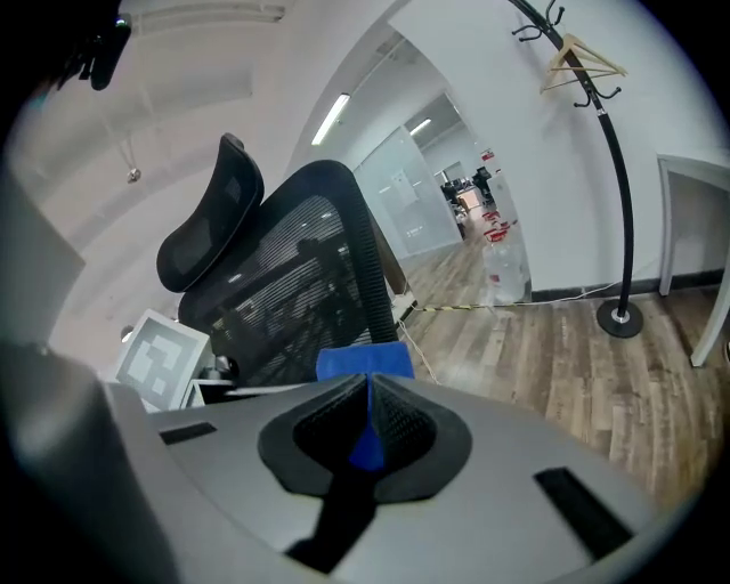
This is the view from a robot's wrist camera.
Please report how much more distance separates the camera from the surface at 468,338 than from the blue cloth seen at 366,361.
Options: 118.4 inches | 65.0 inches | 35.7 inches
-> 35.7 inches
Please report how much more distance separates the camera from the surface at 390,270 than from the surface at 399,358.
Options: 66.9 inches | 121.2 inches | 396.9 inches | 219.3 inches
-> 66.9 inches
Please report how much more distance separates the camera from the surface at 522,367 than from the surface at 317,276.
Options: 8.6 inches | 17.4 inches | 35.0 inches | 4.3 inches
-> 17.4 inches
